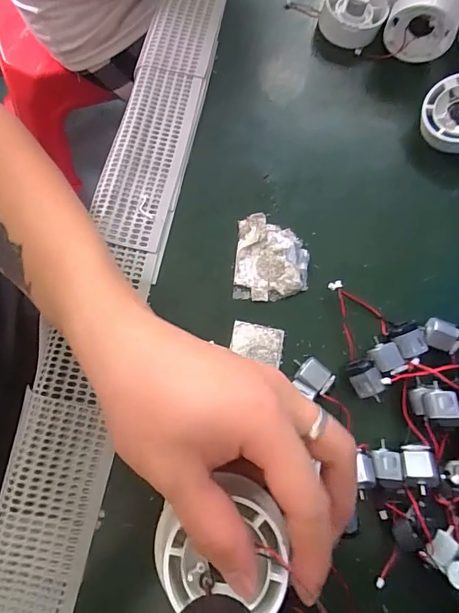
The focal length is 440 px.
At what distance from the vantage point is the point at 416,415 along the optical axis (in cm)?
30.1

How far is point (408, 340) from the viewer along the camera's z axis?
305 mm

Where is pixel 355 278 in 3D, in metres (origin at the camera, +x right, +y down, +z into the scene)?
(0.094, -0.022, 0.334)

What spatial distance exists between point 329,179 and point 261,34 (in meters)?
0.16

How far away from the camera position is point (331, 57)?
37.3 centimetres

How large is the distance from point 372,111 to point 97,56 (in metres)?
0.41

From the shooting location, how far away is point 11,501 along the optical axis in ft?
0.90

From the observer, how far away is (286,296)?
323mm

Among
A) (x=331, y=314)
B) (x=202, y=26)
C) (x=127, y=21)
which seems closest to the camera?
(x=331, y=314)

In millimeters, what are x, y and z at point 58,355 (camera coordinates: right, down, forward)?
(-116, 32, 292)

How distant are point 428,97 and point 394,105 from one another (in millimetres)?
35

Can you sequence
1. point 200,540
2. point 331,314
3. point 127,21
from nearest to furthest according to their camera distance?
point 200,540 < point 331,314 < point 127,21

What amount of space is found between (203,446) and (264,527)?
0.05 metres

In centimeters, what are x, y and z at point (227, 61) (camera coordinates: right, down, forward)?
(-0.2, -21.9, 36.9)

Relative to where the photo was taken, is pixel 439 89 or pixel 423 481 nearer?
pixel 423 481

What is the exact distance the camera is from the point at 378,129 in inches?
14.33

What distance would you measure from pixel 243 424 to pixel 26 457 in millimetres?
172

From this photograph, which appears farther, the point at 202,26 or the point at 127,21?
the point at 127,21

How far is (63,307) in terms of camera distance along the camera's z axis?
219 millimetres

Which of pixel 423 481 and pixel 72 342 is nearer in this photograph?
pixel 72 342

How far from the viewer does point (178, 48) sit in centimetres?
35.2

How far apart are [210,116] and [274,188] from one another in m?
0.09

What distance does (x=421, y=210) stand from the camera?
0.35m
